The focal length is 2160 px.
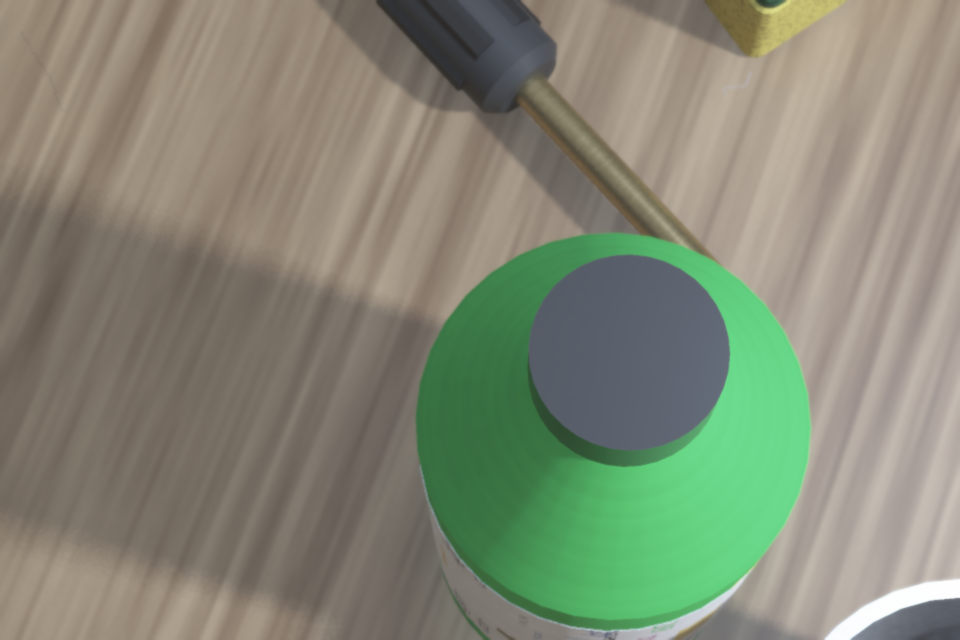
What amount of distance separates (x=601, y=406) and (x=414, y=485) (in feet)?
0.562

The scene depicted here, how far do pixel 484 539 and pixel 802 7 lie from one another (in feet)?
0.609

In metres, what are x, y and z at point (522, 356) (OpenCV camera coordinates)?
(0.007, 0.006, 0.344)

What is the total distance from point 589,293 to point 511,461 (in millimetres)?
38

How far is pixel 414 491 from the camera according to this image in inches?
19.07

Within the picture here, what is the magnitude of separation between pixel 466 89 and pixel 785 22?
0.245 ft

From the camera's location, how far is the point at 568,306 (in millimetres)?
322

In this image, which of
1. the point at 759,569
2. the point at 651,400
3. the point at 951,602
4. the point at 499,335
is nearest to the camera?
the point at 651,400

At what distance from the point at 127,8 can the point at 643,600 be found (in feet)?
0.745

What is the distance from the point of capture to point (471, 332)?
1.192 feet

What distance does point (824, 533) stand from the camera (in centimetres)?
48.1

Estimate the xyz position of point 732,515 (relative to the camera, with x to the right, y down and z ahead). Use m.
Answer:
(0.041, 0.032, 0.353)

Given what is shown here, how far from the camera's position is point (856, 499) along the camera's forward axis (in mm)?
483

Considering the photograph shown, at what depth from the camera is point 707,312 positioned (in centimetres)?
32.2

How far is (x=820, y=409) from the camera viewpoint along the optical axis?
0.488 metres

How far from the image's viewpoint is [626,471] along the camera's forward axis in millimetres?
336

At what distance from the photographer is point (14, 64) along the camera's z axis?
0.511m

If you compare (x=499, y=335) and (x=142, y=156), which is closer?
(x=499, y=335)

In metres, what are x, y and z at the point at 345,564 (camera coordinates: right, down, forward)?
(-0.030, 0.054, 0.480)

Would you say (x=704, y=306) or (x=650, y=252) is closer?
(x=704, y=306)

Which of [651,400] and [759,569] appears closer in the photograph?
[651,400]

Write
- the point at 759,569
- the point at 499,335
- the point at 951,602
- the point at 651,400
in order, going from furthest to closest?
the point at 759,569 > the point at 951,602 > the point at 499,335 > the point at 651,400
